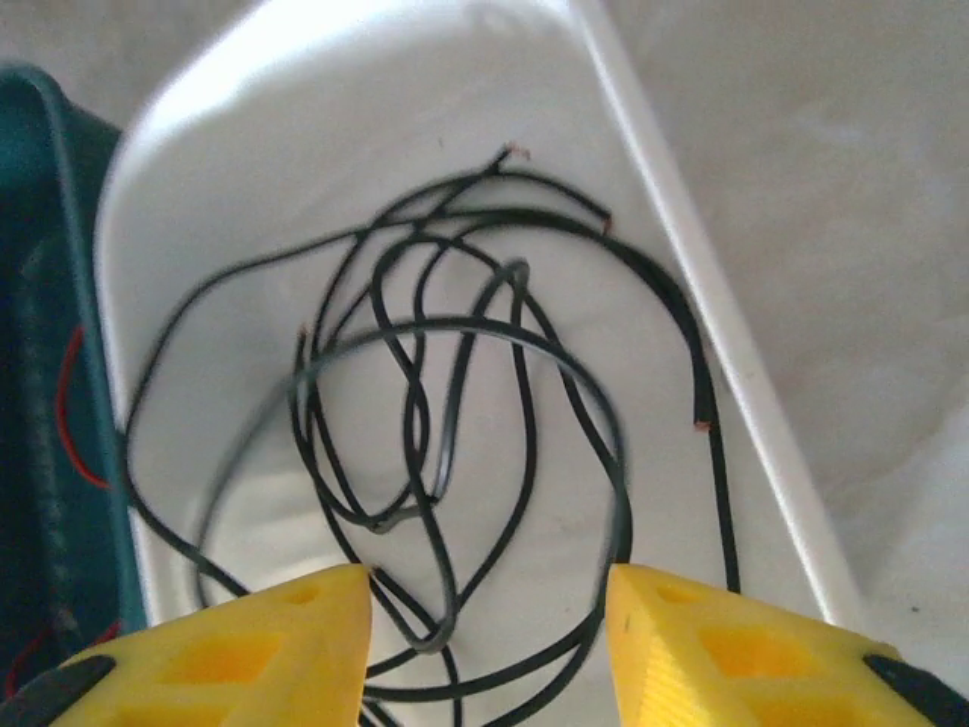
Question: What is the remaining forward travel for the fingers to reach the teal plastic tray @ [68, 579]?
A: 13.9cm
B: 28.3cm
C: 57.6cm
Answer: A

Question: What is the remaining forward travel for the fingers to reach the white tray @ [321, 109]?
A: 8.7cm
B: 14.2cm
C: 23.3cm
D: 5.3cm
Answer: B

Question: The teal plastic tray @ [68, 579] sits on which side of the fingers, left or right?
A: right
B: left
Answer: B

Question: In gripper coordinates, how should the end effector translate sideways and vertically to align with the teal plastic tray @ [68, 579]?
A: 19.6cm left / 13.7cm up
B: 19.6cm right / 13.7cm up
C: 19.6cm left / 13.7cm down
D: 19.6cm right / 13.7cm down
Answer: C

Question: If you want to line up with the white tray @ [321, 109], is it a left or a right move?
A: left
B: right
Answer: A

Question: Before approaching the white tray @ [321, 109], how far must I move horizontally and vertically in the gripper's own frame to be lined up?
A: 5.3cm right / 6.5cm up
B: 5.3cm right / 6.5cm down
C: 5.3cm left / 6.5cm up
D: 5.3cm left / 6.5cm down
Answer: C

